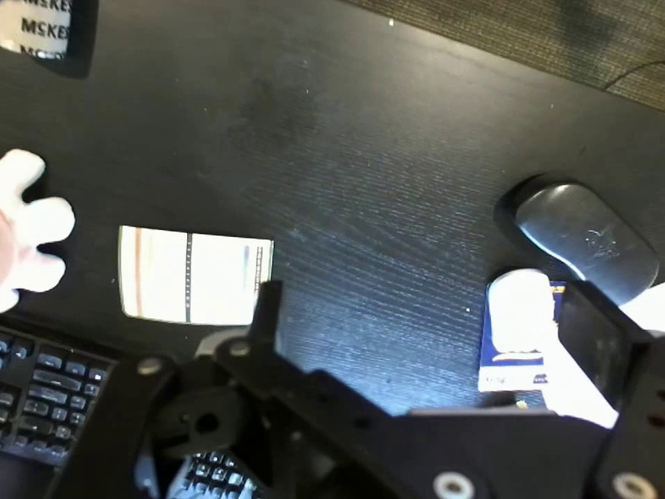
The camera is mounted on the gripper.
The surface at (x=630, y=66) has a depth from the camera of 47.0 inches.
Looking through the camera, the surface at (x=191, y=348) is about 22.0 inches away.
The surface at (x=152, y=101) sits 18.2 inches from the camera.
The segment joining the surface at (x=331, y=129) and the surface at (x=152, y=101) has a length of 6.5 inches.
Measured point to point, the surface at (x=281, y=236) and the surface at (x=630, y=66) are 43.0 inches apart.
The camera sees the surface at (x=2, y=312) at a depth of 20.8 inches.
Measured from the camera, the surface at (x=281, y=236) is 20.4 inches away.
